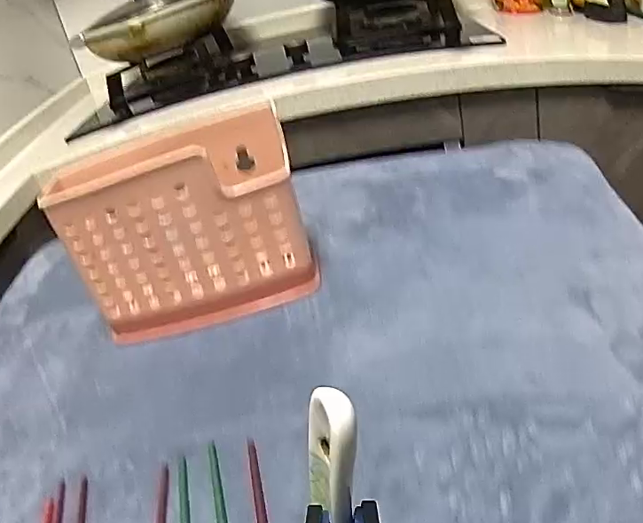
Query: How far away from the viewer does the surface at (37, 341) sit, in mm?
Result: ~498mm
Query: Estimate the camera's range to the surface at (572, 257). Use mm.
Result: ~418mm
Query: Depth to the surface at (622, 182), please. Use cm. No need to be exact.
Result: ~84cm
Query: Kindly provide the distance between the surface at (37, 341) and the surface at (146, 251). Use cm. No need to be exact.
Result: ~19cm
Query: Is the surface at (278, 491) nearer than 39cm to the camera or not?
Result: yes
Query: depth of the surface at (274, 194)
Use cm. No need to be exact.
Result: ~40cm
